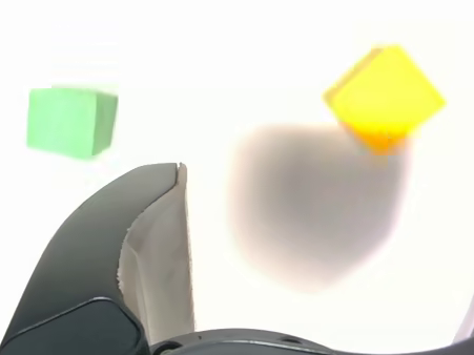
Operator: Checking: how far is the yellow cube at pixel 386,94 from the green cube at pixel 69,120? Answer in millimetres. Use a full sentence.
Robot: The straight-line distance between the yellow cube at pixel 386,94 and the green cube at pixel 69,120 is 167 millimetres.
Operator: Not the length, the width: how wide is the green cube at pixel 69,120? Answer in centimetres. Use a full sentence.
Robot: The green cube at pixel 69,120 measures 4.8 centimetres across.
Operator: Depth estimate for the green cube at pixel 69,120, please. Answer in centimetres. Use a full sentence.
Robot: Looking through the camera, the green cube at pixel 69,120 is about 22.3 centimetres away.
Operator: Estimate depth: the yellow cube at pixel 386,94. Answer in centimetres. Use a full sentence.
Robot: Along the camera's viewing axis, the yellow cube at pixel 386,94 is 21.1 centimetres out.
